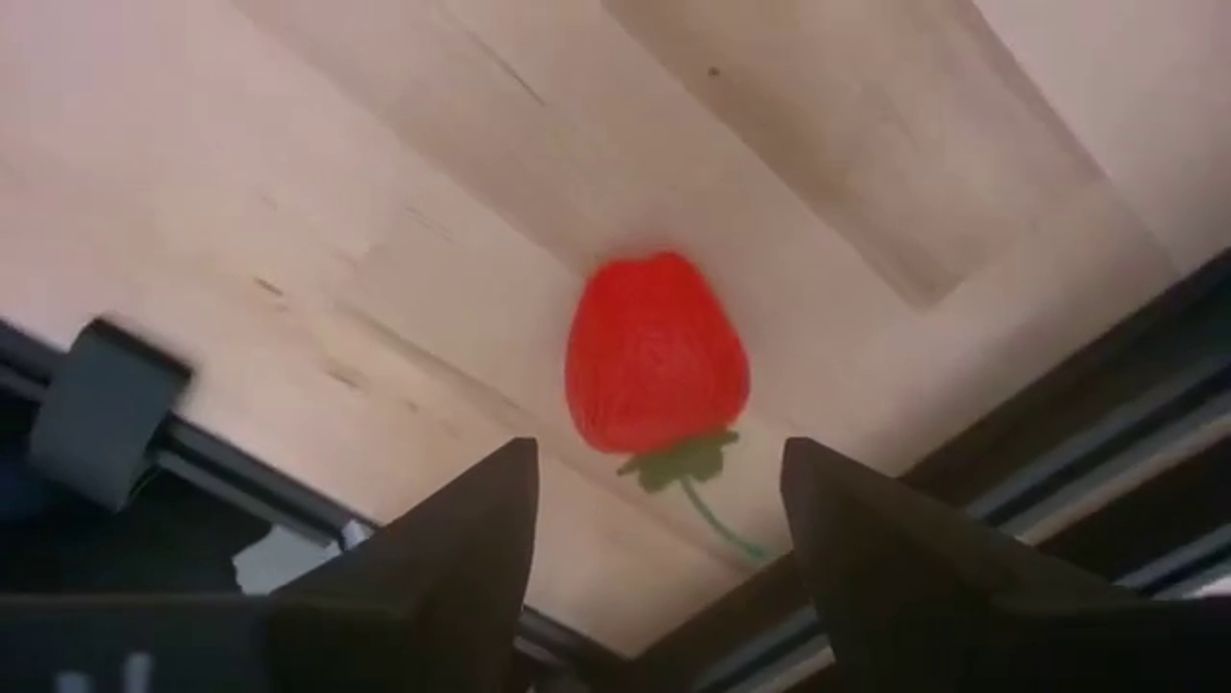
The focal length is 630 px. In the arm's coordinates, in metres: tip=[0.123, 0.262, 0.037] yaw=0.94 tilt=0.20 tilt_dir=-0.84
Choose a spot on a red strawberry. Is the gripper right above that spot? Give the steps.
Red strawberry: at (656, 357)
Spot straight below the gripper: (667, 408)
Error right in the picture ≈ -0.003 m
Error up in the picture ≈ 0.009 m
Picture right, in the arm's axes = (cos(yaw), sin(yaw)) = (cos(0.94), sin(0.94)) = (0.590, 0.808)
Picture up, in the arm's axes = (-sin(yaw), cos(yaw)) = (-0.808, 0.590)
Move = error right × picture right + error up × picture up = -0.003 × (0.590, 0.808) + 0.009 × (-0.808, 0.590) = (-0.009, 0.003) m
New position = tip + move = (0.123, 0.262) + (-0.009, 0.003) = (0.114, 0.265) m
Distance to move = √((-0.009)² + 0.003²) = 0.009 m
Lined up (within 0.02 m)? 0.009 < 0.02, so yes
